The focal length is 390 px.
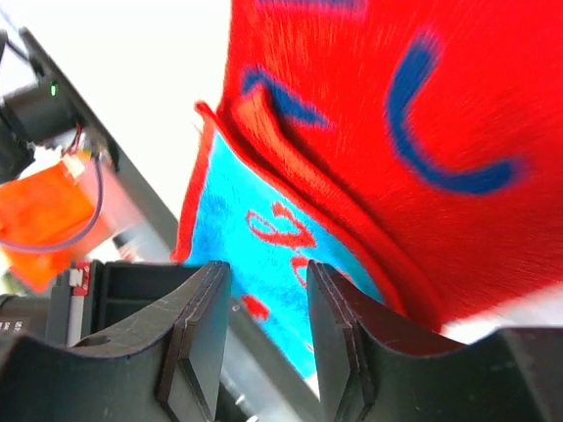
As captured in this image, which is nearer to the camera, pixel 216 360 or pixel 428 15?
pixel 428 15

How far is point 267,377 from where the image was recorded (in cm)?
45.0

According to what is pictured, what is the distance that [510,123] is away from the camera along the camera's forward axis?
8.4 cm

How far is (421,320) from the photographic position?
0.432ft

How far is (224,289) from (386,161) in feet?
0.224

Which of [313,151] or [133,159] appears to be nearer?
[313,151]

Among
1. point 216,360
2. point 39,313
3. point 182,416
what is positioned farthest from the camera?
point 39,313

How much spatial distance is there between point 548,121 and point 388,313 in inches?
2.04

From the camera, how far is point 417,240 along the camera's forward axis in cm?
11.8

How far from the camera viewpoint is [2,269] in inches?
86.08

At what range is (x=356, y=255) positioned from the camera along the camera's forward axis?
137 mm

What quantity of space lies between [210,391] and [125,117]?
0.913 feet

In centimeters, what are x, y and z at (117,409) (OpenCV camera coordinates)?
(-2.2, 2.7, 5.0)

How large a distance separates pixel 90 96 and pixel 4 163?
0.402 ft

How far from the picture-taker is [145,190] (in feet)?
1.364

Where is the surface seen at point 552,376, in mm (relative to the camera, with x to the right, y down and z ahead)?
(22, 13, 31)

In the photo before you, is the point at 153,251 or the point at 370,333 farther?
the point at 153,251

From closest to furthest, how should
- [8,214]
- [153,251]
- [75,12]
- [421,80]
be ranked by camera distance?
[421,80], [75,12], [153,251], [8,214]

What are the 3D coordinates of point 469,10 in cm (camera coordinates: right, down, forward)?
(3.8, -4.0, 7.8)

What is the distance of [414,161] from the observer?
108 mm

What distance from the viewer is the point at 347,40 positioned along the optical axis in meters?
0.104

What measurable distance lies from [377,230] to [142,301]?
0.559 ft

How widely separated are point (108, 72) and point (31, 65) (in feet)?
0.841
